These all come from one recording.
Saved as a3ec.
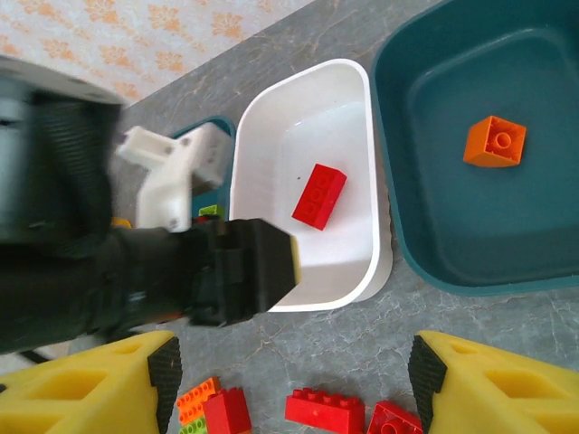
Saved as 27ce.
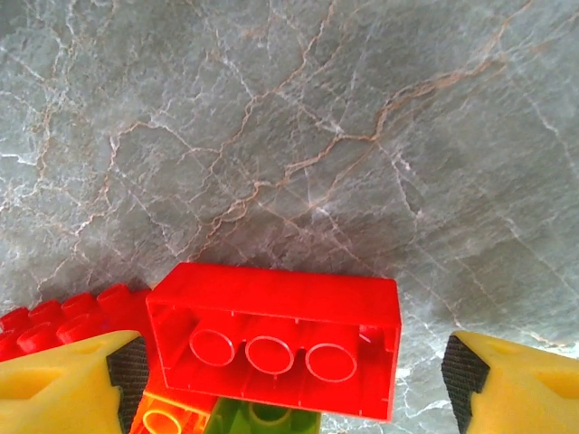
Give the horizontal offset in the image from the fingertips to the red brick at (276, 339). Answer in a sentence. To line the gripper up with the red brick at (276, 339), it needs to move 0.5 cm left.
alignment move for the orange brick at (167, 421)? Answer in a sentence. Along its own axes, the gripper should go toward the orange brick at (167, 421) by 4.1 cm left and 3.6 cm down.
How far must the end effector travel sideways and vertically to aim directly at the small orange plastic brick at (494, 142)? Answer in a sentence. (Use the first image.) Lining the jaws up with the small orange plastic brick at (494, 142) requires a translation of 16.1 cm right and 0.1 cm up.
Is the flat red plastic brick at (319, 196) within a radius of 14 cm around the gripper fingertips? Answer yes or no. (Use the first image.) no
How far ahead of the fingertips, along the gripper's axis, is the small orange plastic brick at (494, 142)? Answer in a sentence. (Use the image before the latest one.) The approach-axis offset between the TCP and the small orange plastic brick at (494, 142) is 21.0 cm.
